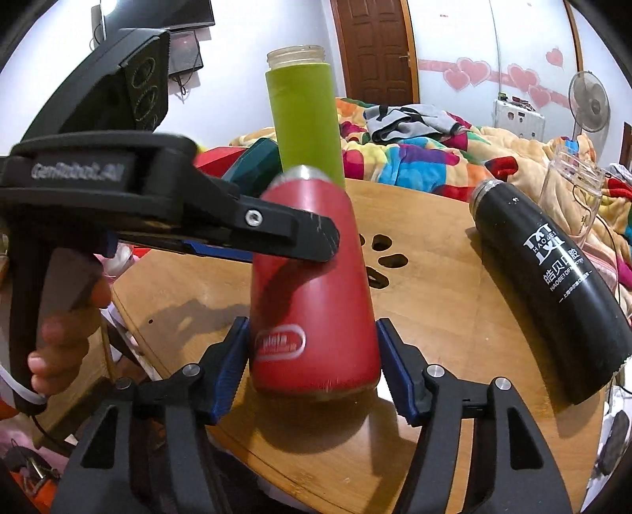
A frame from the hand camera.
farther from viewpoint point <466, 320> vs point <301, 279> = point <466, 320>
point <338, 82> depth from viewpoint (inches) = 91.0
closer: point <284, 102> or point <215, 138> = point <284, 102>
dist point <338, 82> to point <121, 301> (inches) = 120.9
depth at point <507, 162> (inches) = 16.2
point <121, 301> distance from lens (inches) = 8.5
